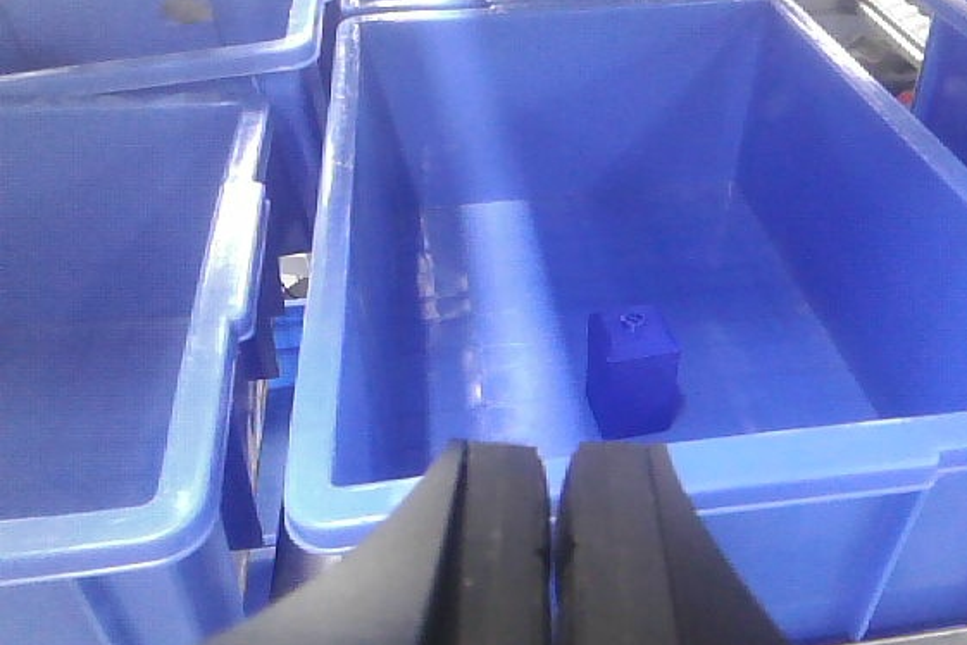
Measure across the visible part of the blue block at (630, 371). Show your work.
True size: about 5.4 cm
Edges: (588, 371), (676, 371)
Apparent size = 676 - 588 = 88 px
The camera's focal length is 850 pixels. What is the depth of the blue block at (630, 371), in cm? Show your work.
Depth = focal length * true size / apparent size = 850 * 5.4 / 88 = 52.2 cm
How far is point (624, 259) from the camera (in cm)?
69.1
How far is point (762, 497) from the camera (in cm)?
31.1
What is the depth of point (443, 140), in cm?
70.9
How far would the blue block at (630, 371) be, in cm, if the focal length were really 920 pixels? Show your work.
Depth = focal length * true size / apparent size = 920 * 5.4 / 88 = 56.5 cm
